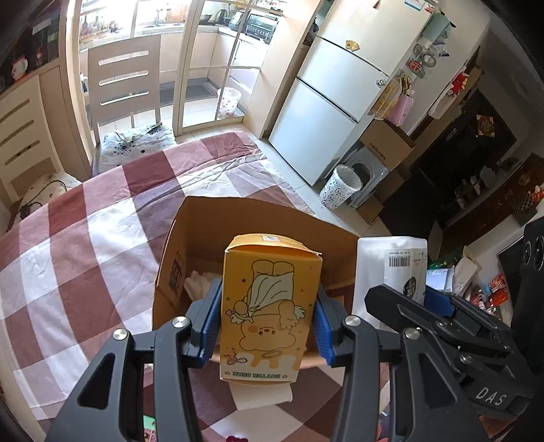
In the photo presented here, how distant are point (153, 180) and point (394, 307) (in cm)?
44.2

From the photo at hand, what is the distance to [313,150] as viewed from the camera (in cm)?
144.3

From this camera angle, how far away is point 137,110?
76.3 cm

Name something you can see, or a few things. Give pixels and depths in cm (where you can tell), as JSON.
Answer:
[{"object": "box", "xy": [170, 272], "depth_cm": 18.6}, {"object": "slatted dining chair", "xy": [124, 73]}, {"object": "yellow carton", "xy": [270, 306], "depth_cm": 9.2}, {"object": "red-and-white checked tablecloth", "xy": [102, 238], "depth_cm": 28.8}, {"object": "white two-door refrigerator", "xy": [343, 99], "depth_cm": 105.4}]

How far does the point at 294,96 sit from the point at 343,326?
1.604 m

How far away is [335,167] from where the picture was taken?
1.411m

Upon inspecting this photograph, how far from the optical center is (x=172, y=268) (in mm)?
194

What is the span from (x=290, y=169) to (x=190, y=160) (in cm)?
131.8

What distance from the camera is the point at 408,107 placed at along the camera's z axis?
1.048 metres

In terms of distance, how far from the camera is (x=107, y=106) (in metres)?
0.641

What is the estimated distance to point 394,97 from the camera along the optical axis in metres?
0.909

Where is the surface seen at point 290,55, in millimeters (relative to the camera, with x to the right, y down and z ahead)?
(168, -1191, 1082)

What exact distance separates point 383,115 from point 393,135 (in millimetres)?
216

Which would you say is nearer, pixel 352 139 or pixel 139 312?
pixel 139 312

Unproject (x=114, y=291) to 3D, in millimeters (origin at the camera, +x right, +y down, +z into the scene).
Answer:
(-244, 102, 259)

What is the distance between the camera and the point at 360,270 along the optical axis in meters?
0.114

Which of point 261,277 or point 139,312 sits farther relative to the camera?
point 139,312

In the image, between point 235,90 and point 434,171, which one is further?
point 434,171
